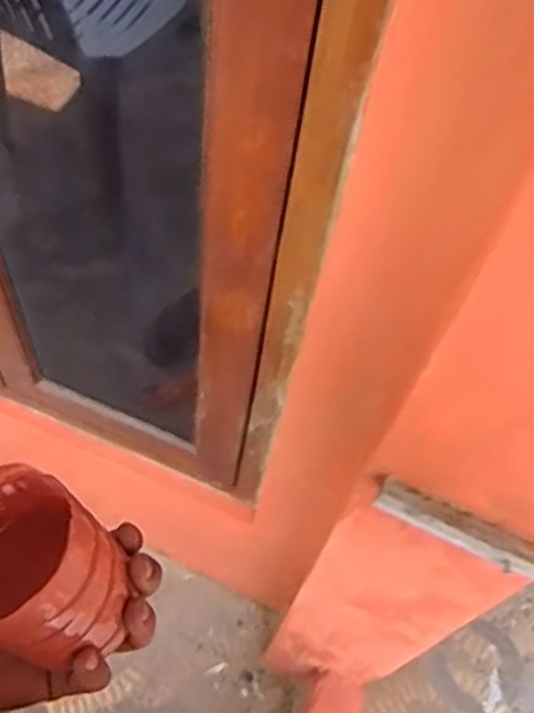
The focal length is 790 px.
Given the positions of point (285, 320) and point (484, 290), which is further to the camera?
point (285, 320)

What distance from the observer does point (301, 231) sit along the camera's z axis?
25.75 inches

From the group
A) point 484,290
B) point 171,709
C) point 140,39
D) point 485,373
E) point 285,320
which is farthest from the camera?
point 140,39

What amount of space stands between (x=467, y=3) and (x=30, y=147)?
1.74 metres

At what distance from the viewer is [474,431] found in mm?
537

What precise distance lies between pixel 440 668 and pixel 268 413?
789 millimetres

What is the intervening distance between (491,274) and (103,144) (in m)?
1.62

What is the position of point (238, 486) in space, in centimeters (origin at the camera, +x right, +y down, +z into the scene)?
(-4.3, 19.0, 117.5)

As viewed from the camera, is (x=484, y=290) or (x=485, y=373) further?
(x=485, y=373)

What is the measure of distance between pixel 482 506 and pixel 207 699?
99.5 cm

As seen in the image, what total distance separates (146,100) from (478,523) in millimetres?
1445

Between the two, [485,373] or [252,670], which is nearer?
[485,373]

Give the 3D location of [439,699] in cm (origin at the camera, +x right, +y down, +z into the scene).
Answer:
(30.6, 61.0, 144.4)

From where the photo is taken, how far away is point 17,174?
1946 millimetres

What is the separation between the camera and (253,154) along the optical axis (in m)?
0.60

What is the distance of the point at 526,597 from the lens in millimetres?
1557

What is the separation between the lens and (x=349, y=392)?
31.90 inches

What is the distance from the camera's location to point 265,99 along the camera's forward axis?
553 mm

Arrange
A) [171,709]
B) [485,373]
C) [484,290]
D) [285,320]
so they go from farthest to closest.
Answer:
[171,709]
[285,320]
[485,373]
[484,290]

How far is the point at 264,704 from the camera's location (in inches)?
55.92

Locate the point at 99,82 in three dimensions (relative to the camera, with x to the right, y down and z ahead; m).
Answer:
(-0.394, -0.641, 1.833)

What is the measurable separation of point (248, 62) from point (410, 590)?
1.823 feet

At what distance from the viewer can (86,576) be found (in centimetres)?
41.4
